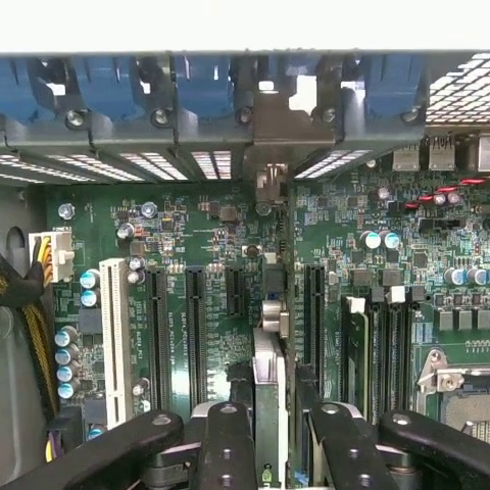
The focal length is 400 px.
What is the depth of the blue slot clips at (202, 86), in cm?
8.0
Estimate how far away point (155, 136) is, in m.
0.095
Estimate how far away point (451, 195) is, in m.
0.196
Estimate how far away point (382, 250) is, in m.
0.208
